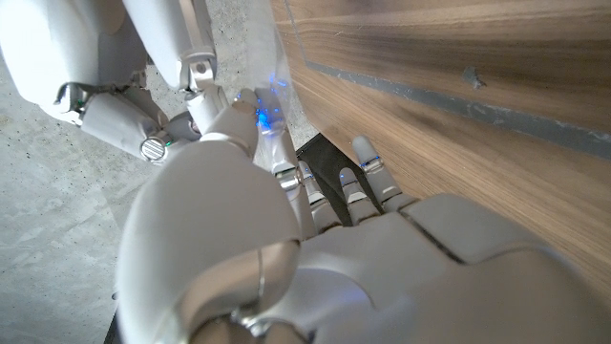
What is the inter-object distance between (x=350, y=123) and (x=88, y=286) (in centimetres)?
112.6

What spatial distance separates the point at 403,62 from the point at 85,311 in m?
1.347

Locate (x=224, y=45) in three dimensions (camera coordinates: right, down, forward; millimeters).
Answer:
(-232, -370, 648)

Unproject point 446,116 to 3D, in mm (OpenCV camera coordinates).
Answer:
(161, -63, 236)

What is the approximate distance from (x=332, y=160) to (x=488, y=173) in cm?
46.6

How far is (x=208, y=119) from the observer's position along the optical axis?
11.6 centimetres

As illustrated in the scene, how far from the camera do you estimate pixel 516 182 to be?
0.202 metres

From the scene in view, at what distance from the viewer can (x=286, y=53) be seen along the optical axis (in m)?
0.644

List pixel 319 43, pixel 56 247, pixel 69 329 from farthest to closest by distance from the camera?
pixel 69 329
pixel 56 247
pixel 319 43

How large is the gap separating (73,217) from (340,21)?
96.3 centimetres

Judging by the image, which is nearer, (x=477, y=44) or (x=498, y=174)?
(x=477, y=44)

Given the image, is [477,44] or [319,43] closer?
[477,44]

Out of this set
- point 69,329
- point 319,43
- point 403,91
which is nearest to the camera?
point 403,91

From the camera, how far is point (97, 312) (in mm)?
904

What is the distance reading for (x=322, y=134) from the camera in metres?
0.751

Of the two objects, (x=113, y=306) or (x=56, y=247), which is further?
(x=113, y=306)

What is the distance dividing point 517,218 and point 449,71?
157 millimetres

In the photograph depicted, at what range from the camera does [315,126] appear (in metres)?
0.784

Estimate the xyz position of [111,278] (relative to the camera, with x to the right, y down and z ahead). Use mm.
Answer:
(-763, 372, 855)

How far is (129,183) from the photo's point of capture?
72.2 cm

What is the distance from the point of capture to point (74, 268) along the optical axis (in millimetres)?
783

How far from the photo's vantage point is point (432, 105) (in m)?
0.245

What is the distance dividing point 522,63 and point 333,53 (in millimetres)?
290
